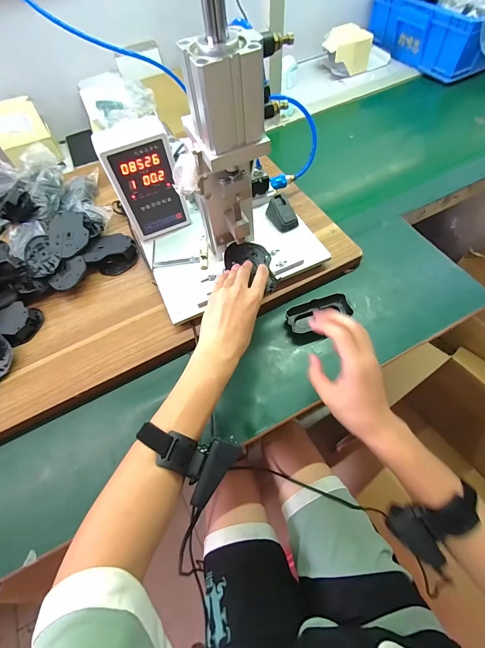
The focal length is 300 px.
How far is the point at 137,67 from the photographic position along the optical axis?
836mm

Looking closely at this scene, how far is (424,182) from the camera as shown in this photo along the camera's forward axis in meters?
0.751

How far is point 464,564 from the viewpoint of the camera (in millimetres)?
335

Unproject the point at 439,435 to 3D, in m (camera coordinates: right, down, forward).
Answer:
(0.700, 0.396, 1.078)

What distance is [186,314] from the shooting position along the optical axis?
0.506m

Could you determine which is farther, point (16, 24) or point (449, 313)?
point (16, 24)

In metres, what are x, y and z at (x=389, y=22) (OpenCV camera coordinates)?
(0.473, -0.965, 0.974)

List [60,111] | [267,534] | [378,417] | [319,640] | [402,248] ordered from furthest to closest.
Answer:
1. [60,111]
2. [402,248]
3. [267,534]
4. [319,640]
5. [378,417]

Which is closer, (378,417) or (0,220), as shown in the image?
(378,417)

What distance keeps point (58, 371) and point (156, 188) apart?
13.73 inches

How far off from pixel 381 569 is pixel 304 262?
51.7 centimetres

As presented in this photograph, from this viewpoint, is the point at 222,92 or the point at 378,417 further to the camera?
the point at 378,417

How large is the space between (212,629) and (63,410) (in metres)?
0.410

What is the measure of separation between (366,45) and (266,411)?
3.714 ft

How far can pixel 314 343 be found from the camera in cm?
51.9

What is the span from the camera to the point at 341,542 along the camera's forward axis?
0.493m

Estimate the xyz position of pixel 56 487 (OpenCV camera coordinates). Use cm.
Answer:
(-27.0, 23.7, 44.0)

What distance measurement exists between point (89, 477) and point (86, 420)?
0.082 metres

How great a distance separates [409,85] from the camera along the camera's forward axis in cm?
97.1

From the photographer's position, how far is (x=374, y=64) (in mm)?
977

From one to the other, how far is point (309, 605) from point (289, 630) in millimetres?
49

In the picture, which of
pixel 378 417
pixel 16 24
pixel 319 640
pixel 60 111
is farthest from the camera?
pixel 60 111

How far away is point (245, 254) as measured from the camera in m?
0.501
